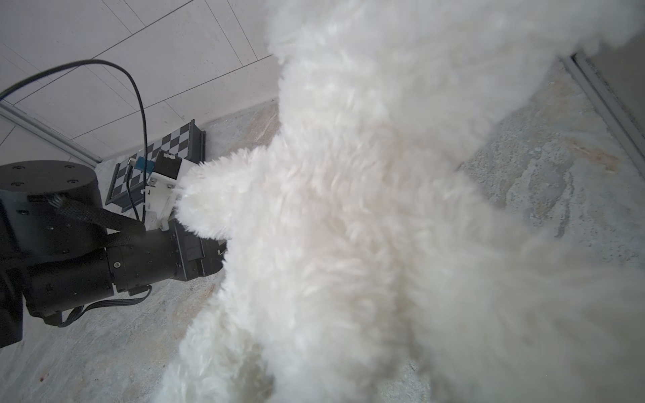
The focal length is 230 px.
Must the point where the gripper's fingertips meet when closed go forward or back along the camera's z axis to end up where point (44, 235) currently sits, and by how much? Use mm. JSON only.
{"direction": "forward", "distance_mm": 68}

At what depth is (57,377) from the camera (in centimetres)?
41.8

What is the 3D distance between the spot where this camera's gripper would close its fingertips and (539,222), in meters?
0.307

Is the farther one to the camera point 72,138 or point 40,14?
point 72,138

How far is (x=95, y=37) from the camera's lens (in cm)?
45.3

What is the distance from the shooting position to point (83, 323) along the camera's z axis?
0.451m

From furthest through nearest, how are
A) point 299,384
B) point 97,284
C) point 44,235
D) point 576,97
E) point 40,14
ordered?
point 40,14
point 576,97
point 97,284
point 44,235
point 299,384

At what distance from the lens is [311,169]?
7.3 centimetres

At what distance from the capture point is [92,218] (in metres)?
0.183

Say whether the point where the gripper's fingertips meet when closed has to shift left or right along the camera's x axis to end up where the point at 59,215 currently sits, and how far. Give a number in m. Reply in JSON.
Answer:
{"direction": "left", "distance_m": 0.181}

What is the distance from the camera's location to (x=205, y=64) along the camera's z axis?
0.492 m

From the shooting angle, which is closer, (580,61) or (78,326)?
(580,61)

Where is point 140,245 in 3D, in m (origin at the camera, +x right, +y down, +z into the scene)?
(-0.168, 0.025, 0.224)

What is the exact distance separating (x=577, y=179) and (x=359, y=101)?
0.340 meters

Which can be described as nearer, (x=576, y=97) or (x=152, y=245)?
(x=152, y=245)

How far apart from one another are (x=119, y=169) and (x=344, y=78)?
0.707 meters

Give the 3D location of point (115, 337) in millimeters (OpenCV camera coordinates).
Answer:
(-353, 201, 407)

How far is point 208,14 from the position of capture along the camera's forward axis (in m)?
0.416

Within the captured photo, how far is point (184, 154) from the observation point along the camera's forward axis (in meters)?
0.494

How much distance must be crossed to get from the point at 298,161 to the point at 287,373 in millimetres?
60

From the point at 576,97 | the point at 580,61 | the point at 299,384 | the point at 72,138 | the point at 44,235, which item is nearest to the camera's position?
the point at 299,384

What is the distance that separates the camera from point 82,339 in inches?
17.05

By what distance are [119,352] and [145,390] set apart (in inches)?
3.78

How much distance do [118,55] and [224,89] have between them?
21.3cm

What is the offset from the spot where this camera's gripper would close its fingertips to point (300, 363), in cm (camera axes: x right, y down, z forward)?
(-0.2, -1.3, -3.2)

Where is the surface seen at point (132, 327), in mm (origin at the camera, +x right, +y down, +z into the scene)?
(-315, 181, 401)

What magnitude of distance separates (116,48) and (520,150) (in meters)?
0.738
